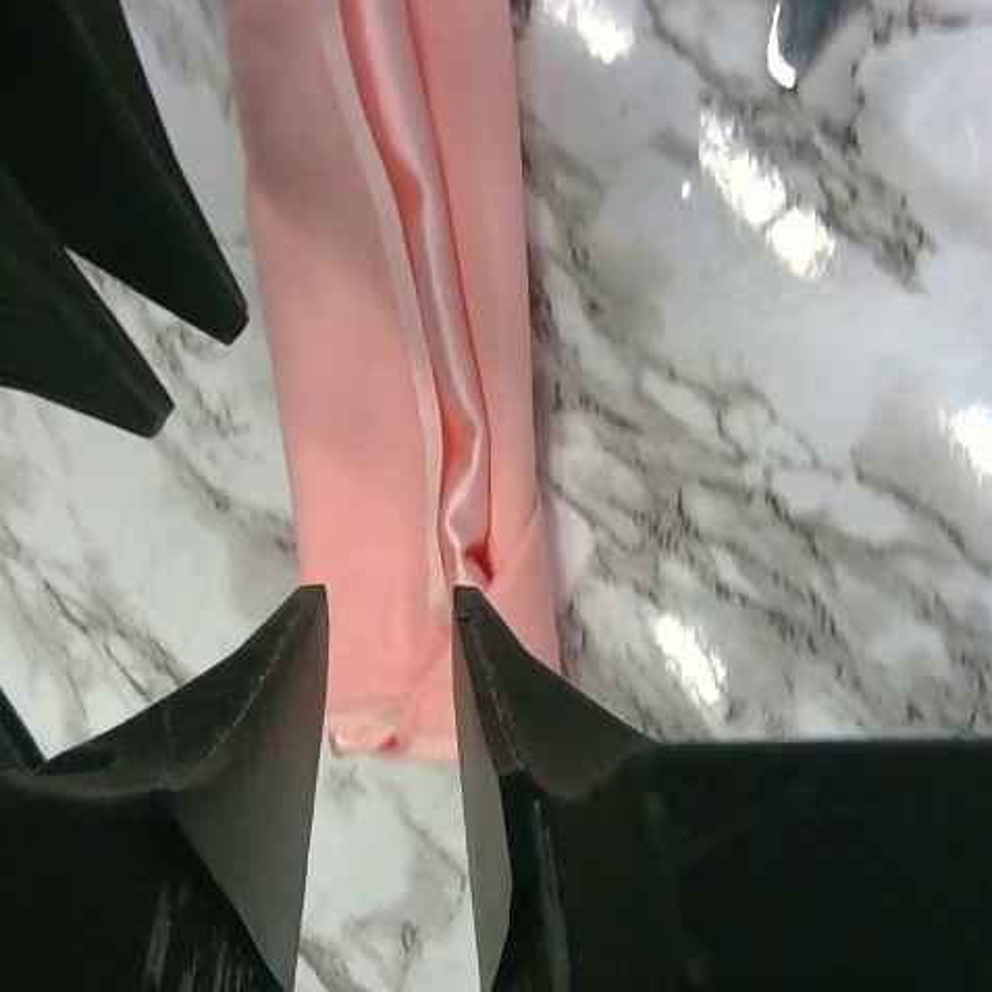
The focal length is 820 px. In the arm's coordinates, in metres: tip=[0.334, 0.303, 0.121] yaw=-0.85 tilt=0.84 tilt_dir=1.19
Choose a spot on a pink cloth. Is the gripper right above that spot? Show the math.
Pink cloth: at (377, 98)
Spot straight below the gripper: (560, 517)
Offset right in the image ~ -0.043 m
Offset up in the image ~ 0.116 m
Image right, in the arm's axes = (cos(yaw), sin(yaw)) = (cos(-0.85), sin(-0.85)) = (0.660, -0.751)
Image up, in the arm's axes = (-sin(yaw), cos(yaw)) = (0.751, 0.660)
Move = offset right * image right + offset up * image up = -0.043 * (0.660, -0.751) + 0.116 * (0.751, 0.660) = (0.059, 0.109) m
Target = tip + move = (0.334, 0.303) + (0.059, 0.109) = (0.393, 0.412) m
Distance to move = sqrt(0.059**2 + 0.109**2) = 0.124 m
Lined up (within 0.02 m)? 0.124 >= 0.02, so no
